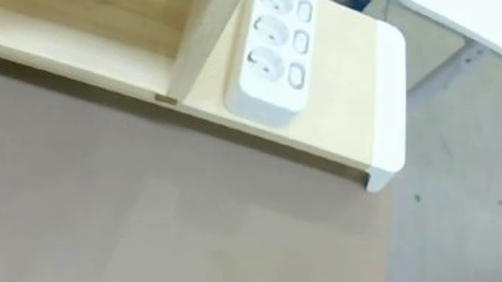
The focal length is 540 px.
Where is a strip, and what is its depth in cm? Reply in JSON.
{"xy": [276, 42], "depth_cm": 51.2}
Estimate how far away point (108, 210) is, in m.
0.502
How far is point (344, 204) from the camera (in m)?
0.572
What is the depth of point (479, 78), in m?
2.049
